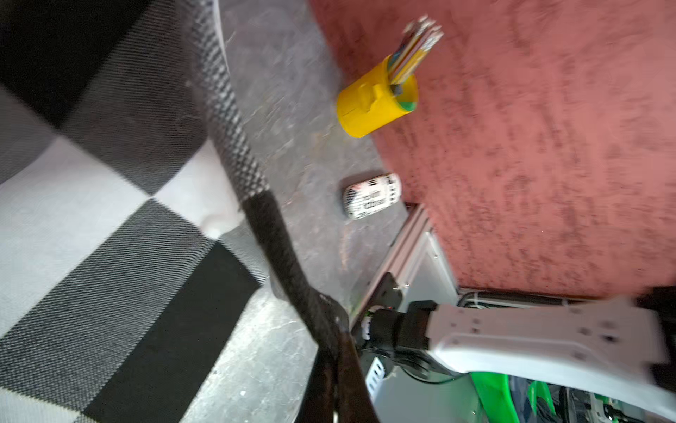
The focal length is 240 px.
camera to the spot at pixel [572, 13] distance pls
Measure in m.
Its depth is about 0.313 m.
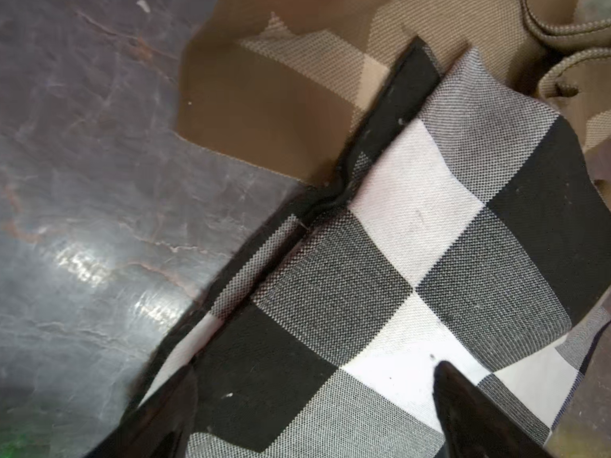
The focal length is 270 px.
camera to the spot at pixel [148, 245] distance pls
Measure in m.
Its depth is about 0.150 m.
